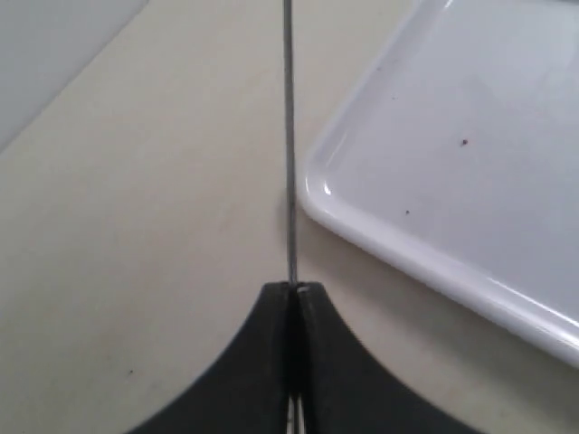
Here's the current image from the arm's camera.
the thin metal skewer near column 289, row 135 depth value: 26 cm
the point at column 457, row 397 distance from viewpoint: 17 cm
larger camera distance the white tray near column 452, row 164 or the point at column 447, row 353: the white tray near column 452, row 164
